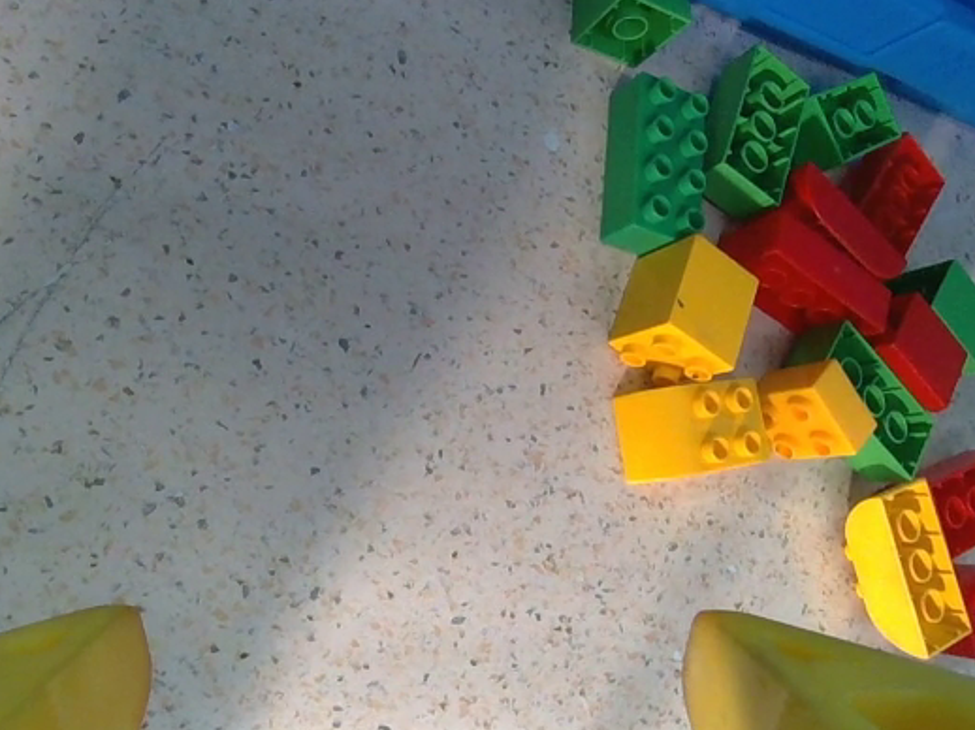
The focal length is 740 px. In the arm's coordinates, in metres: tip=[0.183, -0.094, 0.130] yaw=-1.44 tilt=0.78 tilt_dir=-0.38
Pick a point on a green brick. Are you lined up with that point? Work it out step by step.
Green brick: pixel (627, 12)
Going straight down, the gripper lands at: (226, 578)
Error right in the image ≈ 0.134 m
Error up in the image ≈ 0.202 m
Image right, in the arm's axes = (cos(yaw), sin(yaw)) = (cos(-1.44), sin(-1.44)) = (0.130, -0.991)
Image up, in the arm's axes = (-sin(yaw), cos(yaw)) = (0.991, 0.130)
Move = error right · image right + error up · image up = 0.134 · (0.130, -0.991) + 0.202 · (0.991, 0.130) = (0.218, -0.107) m
New position = tip + move = (0.183, -0.094) + (0.218, -0.107) = (0.401, -0.201) m
Length of the move = √(0.218² + (-0.107)²) = 0.243 m
Lined up (within 0.02 m)? 0.243 ≥ 0.02, so no
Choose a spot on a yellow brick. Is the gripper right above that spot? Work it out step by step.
Yellow brick: pixel (687, 300)
Going straight down, the gripper lands at: (226, 578)
Error right in the image ≈ 0.143 m
Error up in the image ≈ 0.088 m
Image right, in the arm's axes = (cos(yaw), sin(yaw)) = (cos(-1.44), sin(-1.44)) = (0.130, -0.991)
Image up, in the arm's axes = (-sin(yaw), cos(yaw)) = (0.991, 0.130)
Move = error right · image right + error up · image up = 0.143 · (0.130, -0.991) + 0.088 · (0.991, 0.130) = (0.106, -0.130) m
New position = tip + move = (0.183, -0.094) + (0.106, -0.130) = (0.289, -0.224) m
Length of the move = √(0.106² + (-0.130)²) = 0.168 m
Lined up (within 0.02 m)? 0.168 ≥ 0.02, so no
